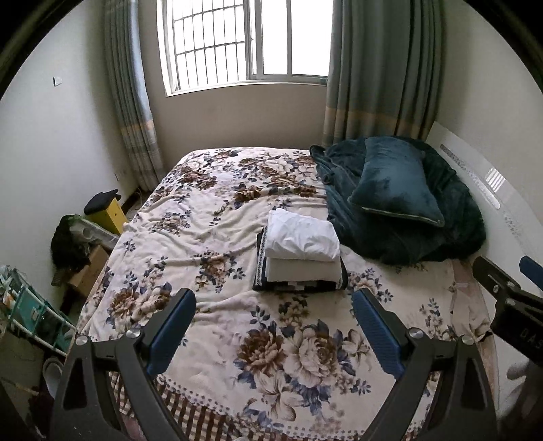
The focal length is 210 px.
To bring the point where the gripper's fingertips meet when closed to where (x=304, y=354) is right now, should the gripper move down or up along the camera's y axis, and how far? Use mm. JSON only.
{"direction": "down", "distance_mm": 326}

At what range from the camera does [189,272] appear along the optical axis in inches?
27.92

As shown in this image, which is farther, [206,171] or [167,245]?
[206,171]

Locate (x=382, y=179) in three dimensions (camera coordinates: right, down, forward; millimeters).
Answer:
(438, -201, 735)

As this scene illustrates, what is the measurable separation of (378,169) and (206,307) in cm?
85.8

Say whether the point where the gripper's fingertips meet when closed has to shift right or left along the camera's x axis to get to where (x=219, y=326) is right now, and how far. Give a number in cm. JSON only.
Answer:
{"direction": "left", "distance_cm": 16.2}

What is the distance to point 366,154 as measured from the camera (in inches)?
37.37

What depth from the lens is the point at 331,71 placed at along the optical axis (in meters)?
1.041

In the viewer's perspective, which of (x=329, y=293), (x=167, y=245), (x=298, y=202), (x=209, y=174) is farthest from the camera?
(x=209, y=174)

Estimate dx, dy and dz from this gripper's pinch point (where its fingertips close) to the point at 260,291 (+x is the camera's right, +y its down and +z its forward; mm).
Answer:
(-40, 167, 541)

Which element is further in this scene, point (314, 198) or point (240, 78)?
point (240, 78)

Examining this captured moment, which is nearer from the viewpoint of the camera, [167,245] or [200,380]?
[200,380]

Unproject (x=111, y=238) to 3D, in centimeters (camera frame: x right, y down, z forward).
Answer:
(-121.8, 6.1, 123.3)

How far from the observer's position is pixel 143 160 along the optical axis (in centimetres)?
160.7

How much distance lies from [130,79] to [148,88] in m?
0.224

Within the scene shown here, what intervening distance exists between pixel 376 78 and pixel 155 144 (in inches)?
72.74

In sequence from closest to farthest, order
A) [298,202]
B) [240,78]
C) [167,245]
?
[167,245] → [298,202] → [240,78]

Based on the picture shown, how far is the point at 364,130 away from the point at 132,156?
204.6 centimetres

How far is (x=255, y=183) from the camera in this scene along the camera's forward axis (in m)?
1.087

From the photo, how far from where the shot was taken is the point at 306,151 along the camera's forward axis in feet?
4.358

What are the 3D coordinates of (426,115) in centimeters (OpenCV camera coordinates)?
(115.9, -86.6, 107.9)

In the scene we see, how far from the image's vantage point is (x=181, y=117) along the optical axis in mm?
1467

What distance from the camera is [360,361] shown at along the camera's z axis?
0.495 metres

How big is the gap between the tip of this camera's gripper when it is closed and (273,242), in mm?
464

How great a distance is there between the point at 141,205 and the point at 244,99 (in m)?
1.382

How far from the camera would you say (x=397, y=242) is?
660 mm

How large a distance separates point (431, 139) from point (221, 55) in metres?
1.793
